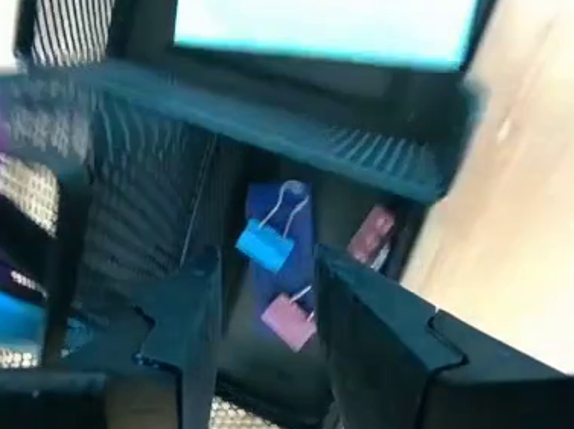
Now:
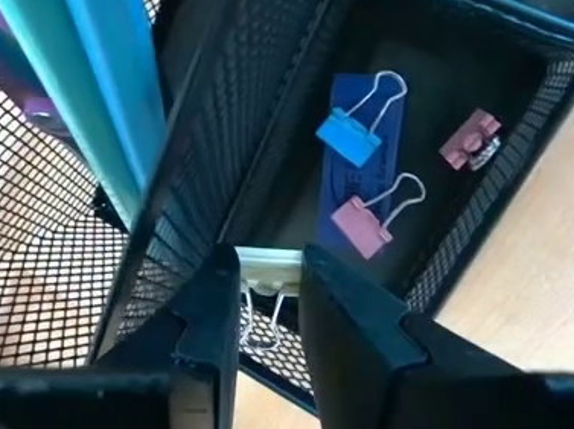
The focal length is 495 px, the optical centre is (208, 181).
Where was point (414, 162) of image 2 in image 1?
hidden
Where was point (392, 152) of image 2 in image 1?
[306, 252]
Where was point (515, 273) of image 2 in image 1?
hidden
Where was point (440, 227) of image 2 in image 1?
hidden
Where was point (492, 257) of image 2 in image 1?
hidden
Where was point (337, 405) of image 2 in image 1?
on the gripper
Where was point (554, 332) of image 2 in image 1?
hidden
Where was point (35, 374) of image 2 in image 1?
on the gripper
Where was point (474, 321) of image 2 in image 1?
hidden
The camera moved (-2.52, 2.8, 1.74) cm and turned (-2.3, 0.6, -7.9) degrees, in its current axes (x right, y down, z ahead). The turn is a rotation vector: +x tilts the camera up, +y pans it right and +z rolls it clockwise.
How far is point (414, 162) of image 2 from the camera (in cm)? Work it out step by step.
Same point in image 1: hidden, so can't triangulate
Depth by eye ≈ 14.0 cm
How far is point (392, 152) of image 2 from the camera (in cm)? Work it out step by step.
Same point in image 1: (306, 252)
Lens distortion: small
Corrected for the turn = (306, 252) rotated by (2.3, -0.6, 7.9) degrees = (291, 244)
Disparity in x = 291 - 392 = -101 px
Pixels from centre = 291 - 208 = 83 px
Depth = (focal length × move right - pixels from centre × move ahead) / disparity = (495 × (-2.52) - 83 × 1.74) / (-101) = (-1247.4 - 144.42) / (-101) = -1391.82 / (-101) = 13.8 cm
